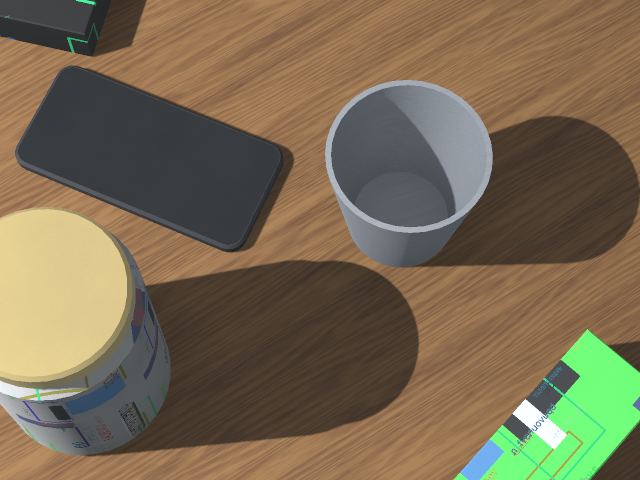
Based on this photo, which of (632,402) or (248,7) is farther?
(248,7)

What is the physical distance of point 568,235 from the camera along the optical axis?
0.779 meters

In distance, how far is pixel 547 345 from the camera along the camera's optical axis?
75.6 centimetres

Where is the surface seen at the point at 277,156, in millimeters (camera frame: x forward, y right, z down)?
(787, -24, -47)

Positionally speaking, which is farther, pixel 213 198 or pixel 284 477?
pixel 213 198

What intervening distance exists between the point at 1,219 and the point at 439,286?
254 mm

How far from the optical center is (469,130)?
0.720 metres

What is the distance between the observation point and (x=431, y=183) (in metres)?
0.786

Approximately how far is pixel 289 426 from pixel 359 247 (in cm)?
10.7

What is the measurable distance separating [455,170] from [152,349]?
19.7 centimetres

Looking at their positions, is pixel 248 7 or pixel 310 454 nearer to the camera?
pixel 310 454

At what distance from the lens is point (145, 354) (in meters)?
0.659

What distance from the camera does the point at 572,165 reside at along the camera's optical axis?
794mm

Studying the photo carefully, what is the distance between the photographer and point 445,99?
718 millimetres

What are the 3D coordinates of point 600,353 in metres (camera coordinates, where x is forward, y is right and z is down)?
(0.715, 0.145, 0.058)

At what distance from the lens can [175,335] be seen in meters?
0.758

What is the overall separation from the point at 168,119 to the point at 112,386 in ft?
0.678
